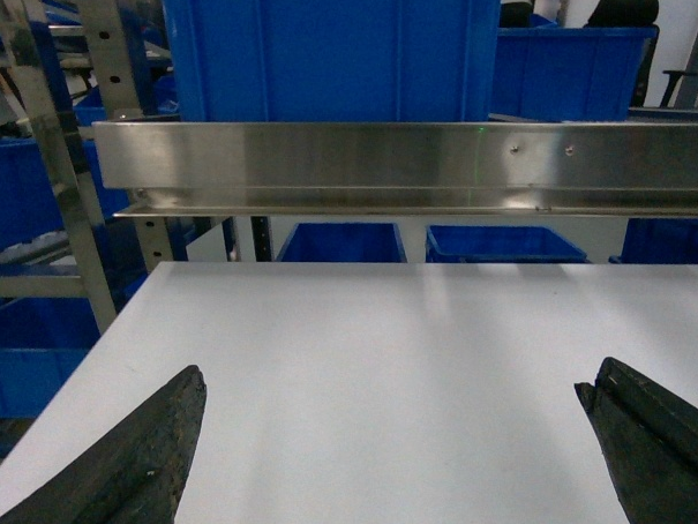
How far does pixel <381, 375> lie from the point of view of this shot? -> 0.414 meters
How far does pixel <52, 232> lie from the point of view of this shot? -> 0.935 meters
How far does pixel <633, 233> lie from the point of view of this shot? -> 1.076 meters
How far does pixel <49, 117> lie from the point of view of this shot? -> 0.596 meters
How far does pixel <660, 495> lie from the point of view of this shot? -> 0.081 meters
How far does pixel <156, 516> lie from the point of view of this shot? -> 0.080 meters
